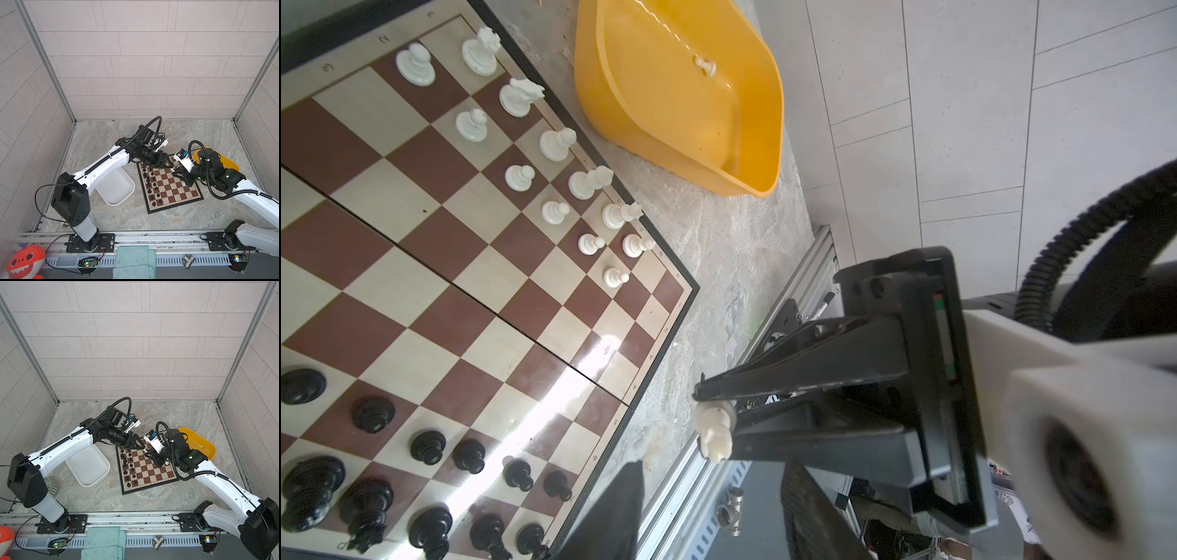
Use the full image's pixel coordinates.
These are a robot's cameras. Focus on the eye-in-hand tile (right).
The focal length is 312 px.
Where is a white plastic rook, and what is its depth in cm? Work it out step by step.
Location: (714, 429)
Opposite edges: (696, 433), (733, 429)
Size in pixels = √((733 - 696)² + (433 - 429)²) = 37 px
Actual size ≈ 1.4 cm
Distance = focal length × actual size / size in pixels = 312 × 1.4 / 37 = 11.8 cm
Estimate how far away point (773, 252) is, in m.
0.518
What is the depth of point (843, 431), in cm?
11.4
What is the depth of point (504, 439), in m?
0.221
